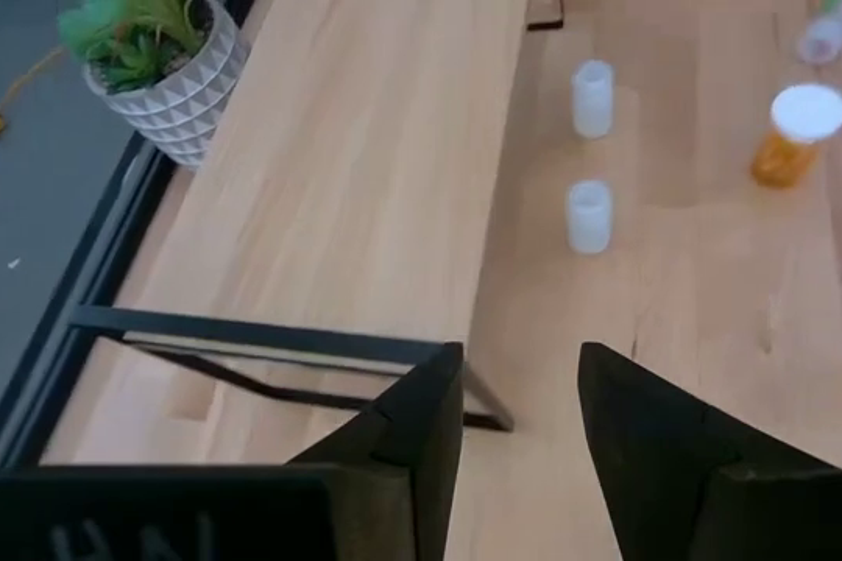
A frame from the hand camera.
Q: For an arm entering from the left edge of the camera's view, which of the white bottle at (596, 75) or the white cap at (810, 109) is first in line?
A: the white bottle
Q: As the camera sees it, on which side, right or left, is the white bottle at (596, 75) free to be touched without a sideways swipe also catching the white cap at (810, 109)?
A: left
